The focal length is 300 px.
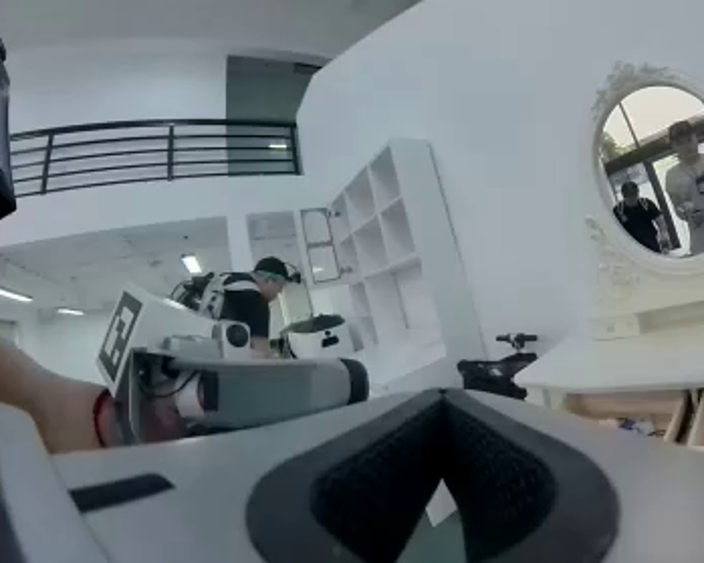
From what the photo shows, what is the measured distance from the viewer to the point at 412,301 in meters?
2.04

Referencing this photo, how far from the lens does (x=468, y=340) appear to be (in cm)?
146.7

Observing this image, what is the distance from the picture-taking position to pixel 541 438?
66mm

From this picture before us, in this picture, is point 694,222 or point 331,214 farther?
point 331,214

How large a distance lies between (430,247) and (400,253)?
0.22 m

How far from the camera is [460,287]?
149.9cm

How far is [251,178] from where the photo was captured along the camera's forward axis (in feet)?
12.00

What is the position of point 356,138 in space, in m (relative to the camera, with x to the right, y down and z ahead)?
(-0.010, -1.145, 2.335)

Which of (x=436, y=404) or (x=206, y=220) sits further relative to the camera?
(x=206, y=220)

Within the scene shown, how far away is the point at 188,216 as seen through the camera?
343.9 cm

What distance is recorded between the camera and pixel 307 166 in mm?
3496

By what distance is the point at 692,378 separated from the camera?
355mm

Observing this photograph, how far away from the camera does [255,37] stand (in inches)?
143.30

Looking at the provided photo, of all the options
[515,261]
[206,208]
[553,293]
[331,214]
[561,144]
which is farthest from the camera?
[206,208]

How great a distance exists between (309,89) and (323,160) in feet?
3.26

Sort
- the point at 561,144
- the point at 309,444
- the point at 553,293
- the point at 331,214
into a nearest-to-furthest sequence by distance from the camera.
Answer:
the point at 309,444 → the point at 561,144 → the point at 553,293 → the point at 331,214

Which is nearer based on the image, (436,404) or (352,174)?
(436,404)

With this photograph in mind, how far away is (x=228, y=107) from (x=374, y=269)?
3416 millimetres

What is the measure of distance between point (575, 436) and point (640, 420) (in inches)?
32.58

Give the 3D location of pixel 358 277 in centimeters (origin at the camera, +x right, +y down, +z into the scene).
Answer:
(4.1, -2.8, 224.3)

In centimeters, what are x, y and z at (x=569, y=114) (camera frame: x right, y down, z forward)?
(76.3, -61.8, 81.0)

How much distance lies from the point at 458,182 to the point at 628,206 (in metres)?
0.84

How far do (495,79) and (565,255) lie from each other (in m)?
0.86
